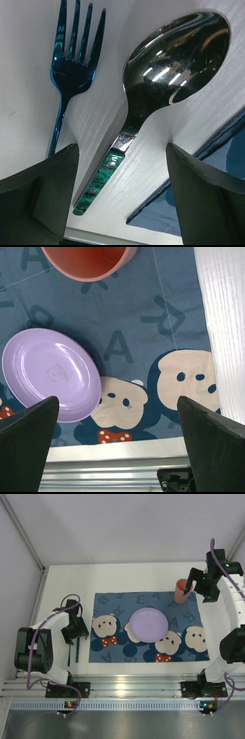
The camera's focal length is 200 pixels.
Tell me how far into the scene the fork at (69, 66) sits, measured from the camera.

10.6 cm

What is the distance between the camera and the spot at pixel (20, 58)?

10.6 cm

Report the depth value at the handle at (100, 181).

16.6 cm

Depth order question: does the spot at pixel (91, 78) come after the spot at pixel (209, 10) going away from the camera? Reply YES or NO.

YES

